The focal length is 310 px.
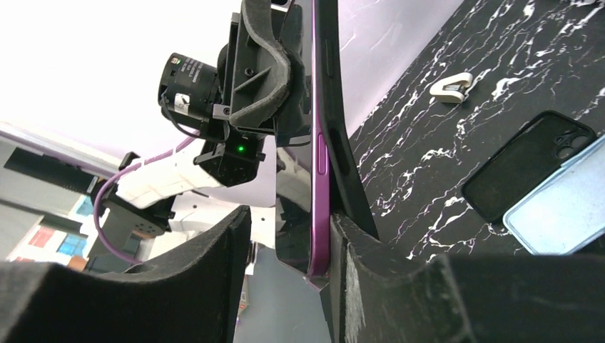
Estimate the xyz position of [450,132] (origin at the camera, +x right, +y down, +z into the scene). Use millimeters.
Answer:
(248, -71, 517)

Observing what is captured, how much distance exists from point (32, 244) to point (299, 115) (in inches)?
124.72

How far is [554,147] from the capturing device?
0.37 meters

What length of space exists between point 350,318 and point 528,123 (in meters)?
0.44

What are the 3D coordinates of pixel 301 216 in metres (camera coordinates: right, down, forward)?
(-0.001, 0.019, 0.142)

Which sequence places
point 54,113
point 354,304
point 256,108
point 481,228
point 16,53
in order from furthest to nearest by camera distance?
point 54,113
point 16,53
point 481,228
point 256,108
point 354,304

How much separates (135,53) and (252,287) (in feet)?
2.18

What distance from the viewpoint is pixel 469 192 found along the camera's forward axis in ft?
1.44

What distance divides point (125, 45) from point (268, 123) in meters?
0.57

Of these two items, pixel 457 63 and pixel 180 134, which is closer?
pixel 457 63

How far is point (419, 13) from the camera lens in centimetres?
66.4

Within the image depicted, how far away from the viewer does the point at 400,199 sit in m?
0.55

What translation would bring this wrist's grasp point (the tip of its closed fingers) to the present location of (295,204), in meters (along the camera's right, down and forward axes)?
(0.004, -0.003, 0.002)

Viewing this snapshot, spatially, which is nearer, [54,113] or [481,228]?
[481,228]

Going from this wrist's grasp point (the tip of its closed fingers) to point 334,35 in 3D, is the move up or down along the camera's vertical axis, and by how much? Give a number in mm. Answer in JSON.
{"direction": "up", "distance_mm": 80}

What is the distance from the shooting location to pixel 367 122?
2.455 ft

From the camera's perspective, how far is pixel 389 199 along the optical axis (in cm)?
57.3

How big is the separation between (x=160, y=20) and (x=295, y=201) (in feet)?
2.03

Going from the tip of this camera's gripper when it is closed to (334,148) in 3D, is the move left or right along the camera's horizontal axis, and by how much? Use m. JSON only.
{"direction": "right", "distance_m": 0.022}

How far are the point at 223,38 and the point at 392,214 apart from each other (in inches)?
19.21

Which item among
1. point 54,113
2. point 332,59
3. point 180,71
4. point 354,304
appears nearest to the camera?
point 354,304

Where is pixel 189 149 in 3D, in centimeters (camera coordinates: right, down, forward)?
(-14.7, -3.2, 39.9)

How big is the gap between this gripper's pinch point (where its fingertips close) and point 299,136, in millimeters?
38

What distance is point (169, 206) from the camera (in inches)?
20.39

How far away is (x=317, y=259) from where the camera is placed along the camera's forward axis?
125 mm

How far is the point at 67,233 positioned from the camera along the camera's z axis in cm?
259.1

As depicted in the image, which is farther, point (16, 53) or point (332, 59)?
point (16, 53)
